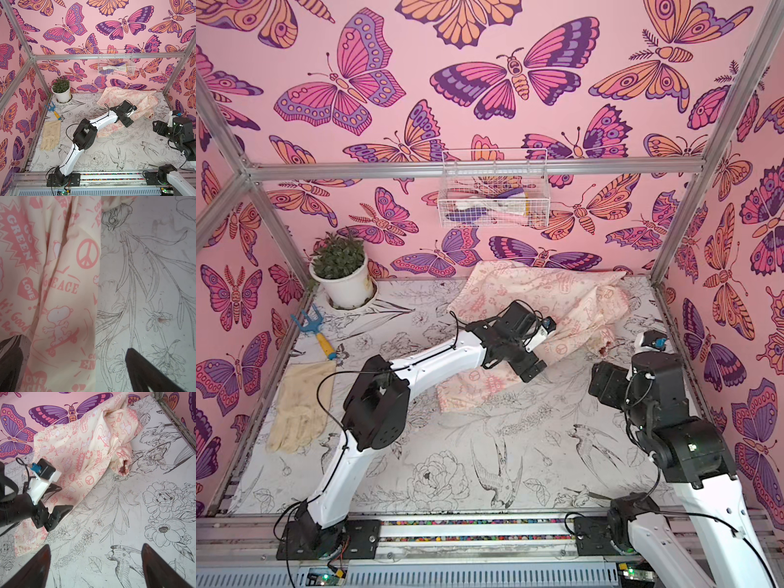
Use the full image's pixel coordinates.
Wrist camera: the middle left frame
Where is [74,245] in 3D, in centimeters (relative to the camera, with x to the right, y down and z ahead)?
(-2.6, -5.0, 11.8)

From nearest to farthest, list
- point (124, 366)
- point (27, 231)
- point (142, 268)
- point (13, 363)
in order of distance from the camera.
1. point (13, 363)
2. point (27, 231)
3. point (124, 366)
4. point (142, 268)

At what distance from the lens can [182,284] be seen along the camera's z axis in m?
0.190

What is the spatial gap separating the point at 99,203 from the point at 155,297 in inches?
5.53

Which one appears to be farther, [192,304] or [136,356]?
[192,304]

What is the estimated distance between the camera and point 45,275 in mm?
125

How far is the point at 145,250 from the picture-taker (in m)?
0.189

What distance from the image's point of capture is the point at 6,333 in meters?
0.123

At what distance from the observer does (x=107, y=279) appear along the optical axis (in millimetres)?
175

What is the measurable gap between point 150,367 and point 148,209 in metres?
0.215

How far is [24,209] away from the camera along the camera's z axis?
0.111 meters

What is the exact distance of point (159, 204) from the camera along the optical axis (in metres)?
0.202

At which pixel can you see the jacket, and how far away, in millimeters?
[7,263], 119 millimeters

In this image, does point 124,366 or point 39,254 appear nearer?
point 39,254

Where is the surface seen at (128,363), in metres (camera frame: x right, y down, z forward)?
(0.024, 0.054, 0.100)

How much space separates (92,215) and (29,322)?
0.142 metres

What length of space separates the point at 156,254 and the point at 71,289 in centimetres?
14.3

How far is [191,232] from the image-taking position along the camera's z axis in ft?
0.663
